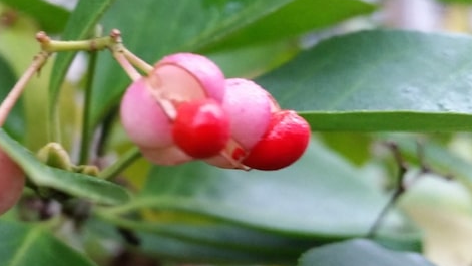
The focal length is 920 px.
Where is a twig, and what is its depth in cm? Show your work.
Location: (402, 181)
Endpoints: (369, 237), (421, 144)
Span in pixels = sqrt((421 - 369)**2 + (237 - 144)**2) = 107 px
Physical span ~ 1.2 cm
Depth = focal length * physical span / span in pixels = 920 * 1.2 / 107 = 10.3 cm
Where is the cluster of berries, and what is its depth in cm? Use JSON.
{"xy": [149, 118], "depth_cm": 6.7}
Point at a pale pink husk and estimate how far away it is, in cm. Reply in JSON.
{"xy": [244, 119], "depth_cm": 6.8}
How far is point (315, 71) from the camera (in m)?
0.094
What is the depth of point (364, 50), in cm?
9.3
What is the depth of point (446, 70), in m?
0.085
